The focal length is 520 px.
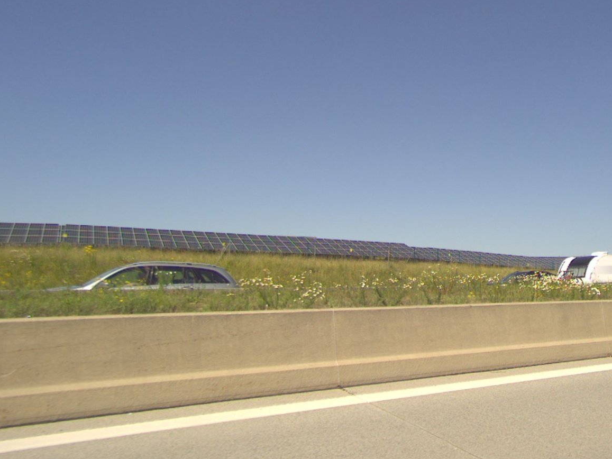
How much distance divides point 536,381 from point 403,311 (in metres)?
1.86

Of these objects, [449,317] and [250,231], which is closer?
[449,317]

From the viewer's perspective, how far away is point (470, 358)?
6955 millimetres

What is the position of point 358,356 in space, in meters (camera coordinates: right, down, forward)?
(0.66, 1.52, 6.37)

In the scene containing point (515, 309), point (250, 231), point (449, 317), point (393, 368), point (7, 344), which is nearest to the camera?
point (7, 344)

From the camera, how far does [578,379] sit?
6.07 m

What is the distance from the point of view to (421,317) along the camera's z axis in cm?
683

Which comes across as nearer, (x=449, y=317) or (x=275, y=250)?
(x=449, y=317)

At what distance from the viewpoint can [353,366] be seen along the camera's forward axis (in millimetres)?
6285

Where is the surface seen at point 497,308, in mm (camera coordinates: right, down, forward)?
(2837, 1121, 7370)

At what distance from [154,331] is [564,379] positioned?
4.89 metres

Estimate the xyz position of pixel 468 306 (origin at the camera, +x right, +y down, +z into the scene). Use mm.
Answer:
(2327, 1054, 7155)

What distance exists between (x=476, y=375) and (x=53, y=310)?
5028 mm

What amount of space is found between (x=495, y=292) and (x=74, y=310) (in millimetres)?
6839

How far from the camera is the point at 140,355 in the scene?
215 inches

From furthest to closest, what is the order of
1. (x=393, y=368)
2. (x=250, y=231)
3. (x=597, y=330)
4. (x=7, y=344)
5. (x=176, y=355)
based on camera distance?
(x=250, y=231), (x=597, y=330), (x=393, y=368), (x=176, y=355), (x=7, y=344)

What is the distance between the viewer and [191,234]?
2024 inches

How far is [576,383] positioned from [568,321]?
2.25 meters

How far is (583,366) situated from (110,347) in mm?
6063

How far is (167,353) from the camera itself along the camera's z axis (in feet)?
18.4

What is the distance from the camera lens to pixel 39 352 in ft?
17.0

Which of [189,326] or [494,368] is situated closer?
[189,326]

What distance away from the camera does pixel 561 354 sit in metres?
7.62
